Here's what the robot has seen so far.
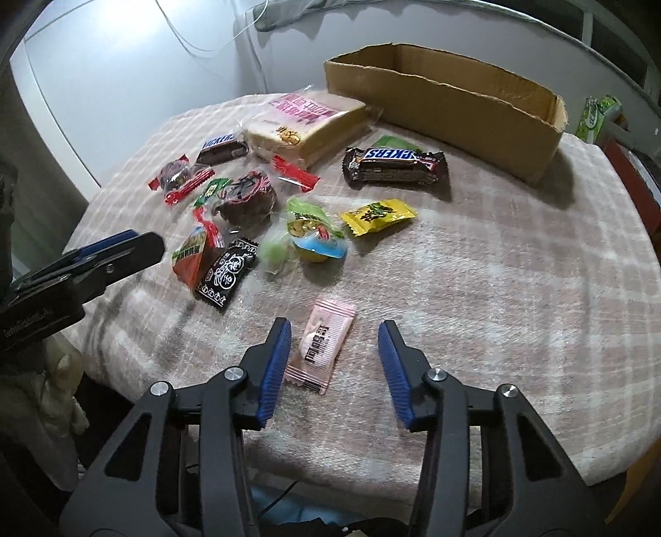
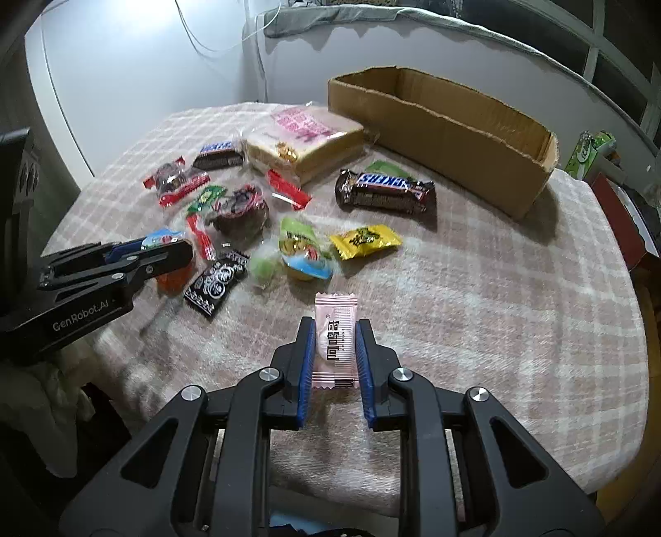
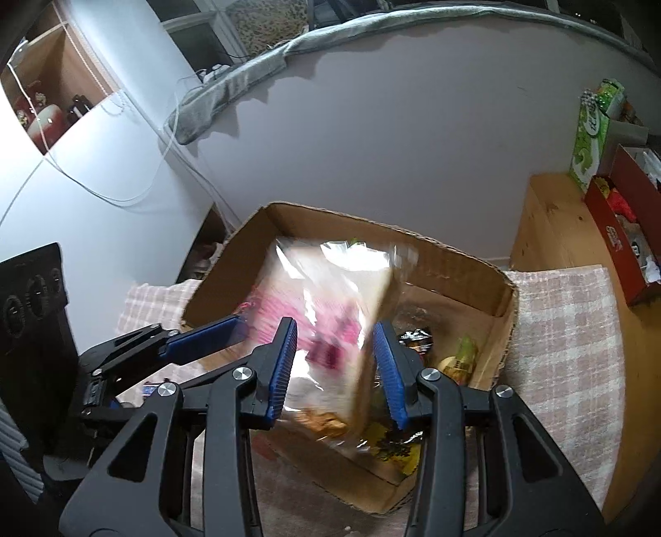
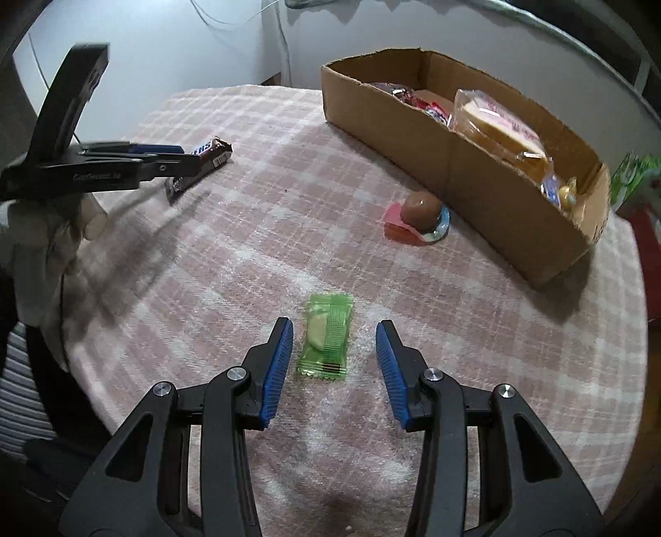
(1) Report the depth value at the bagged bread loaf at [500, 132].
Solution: Looks like 133 millimeters.
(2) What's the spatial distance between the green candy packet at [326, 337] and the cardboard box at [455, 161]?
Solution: I get 130 millimeters.
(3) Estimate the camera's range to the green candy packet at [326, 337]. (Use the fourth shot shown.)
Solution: Estimated at 130 millimeters.
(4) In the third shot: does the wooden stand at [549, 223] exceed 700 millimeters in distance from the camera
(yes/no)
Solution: no
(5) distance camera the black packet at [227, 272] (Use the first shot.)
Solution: Somewhere near 149 millimeters.
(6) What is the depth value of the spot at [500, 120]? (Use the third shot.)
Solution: Roughly 410 millimeters from the viewpoint.
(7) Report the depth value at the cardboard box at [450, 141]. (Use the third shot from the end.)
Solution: Roughly 189 millimeters.
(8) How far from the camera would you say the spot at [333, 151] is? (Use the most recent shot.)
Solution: About 211 millimeters.
